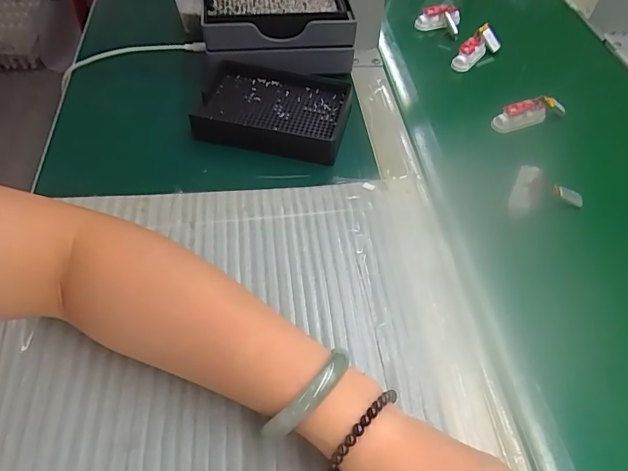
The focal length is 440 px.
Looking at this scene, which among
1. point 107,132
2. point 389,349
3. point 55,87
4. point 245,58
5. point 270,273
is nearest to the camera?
point 389,349

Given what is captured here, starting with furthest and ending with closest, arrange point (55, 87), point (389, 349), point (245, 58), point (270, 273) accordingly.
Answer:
point (55, 87) → point (245, 58) → point (270, 273) → point (389, 349)

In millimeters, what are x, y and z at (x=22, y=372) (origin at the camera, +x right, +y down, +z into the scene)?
(-186, 88, 298)

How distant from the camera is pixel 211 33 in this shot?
43.6 centimetres

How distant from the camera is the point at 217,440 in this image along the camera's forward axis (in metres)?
0.271

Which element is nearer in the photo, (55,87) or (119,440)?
(119,440)

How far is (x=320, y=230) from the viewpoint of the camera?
14.52 inches

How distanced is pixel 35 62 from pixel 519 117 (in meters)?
1.843

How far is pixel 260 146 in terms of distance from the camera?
1.381ft

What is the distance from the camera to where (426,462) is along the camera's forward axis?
21.4 centimetres

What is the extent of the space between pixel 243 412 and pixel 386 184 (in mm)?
227

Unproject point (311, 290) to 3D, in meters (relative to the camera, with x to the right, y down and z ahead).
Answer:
(-0.002, 0.041, 0.333)

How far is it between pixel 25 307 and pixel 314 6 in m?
0.380

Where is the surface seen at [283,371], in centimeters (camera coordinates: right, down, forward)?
(-1.6, 7.4, 24.4)

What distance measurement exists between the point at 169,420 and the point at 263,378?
7.7 cm

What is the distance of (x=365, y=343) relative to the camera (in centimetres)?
30.9

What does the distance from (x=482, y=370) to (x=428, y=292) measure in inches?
2.56

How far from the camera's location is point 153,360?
28.1 cm

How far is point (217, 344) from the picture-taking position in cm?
24.7

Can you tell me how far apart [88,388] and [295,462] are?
0.452 feet

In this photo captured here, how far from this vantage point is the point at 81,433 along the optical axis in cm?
27.5

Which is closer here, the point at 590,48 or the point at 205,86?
the point at 205,86
